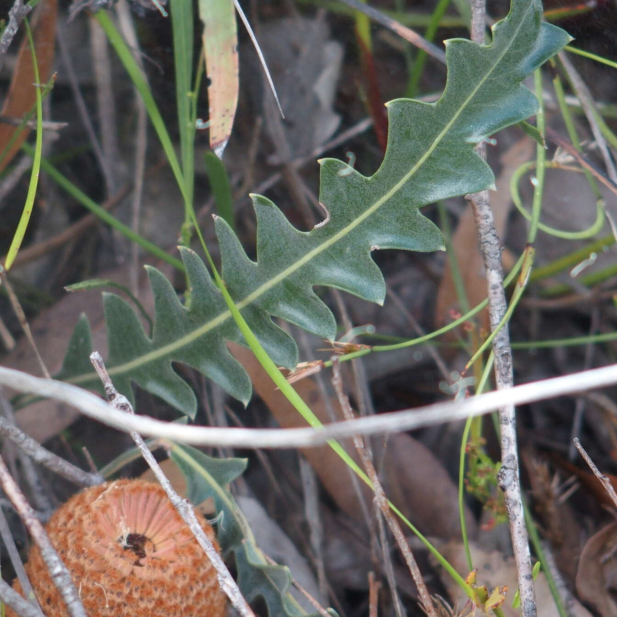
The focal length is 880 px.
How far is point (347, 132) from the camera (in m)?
0.398
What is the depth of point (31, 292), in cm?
38.1
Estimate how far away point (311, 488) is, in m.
0.352
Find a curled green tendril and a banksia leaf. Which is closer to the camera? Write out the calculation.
Curled green tendril: pixel (550, 228), depth ~ 31.8 cm
Banksia leaf: pixel (344, 227), depth ~ 28.4 cm
Comparison: 28.4 < 31.8
Answer: banksia leaf
